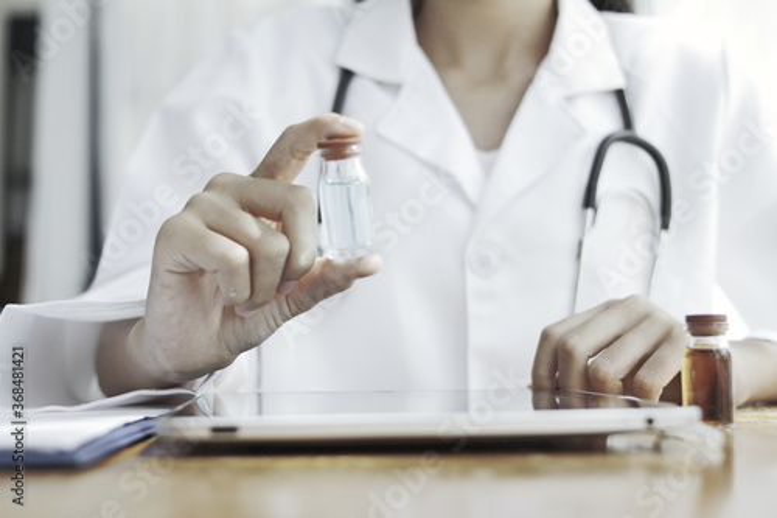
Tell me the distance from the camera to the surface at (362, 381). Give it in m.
approx. 0.869 m
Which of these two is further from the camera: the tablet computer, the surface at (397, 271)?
the surface at (397, 271)
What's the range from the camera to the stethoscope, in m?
approx. 0.862 m
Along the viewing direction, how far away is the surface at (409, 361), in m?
approx. 0.859 m
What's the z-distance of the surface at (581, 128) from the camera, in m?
approx. 0.886 m
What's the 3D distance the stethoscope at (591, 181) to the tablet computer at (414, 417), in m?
approx. 0.382 m
